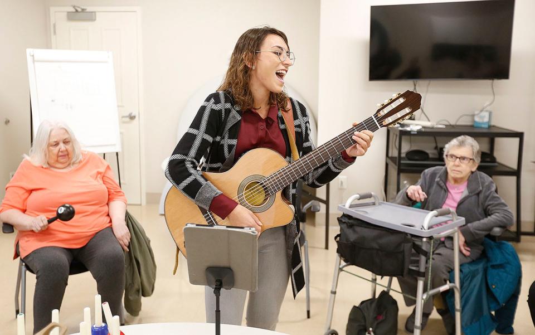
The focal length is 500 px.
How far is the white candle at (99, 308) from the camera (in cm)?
99.0
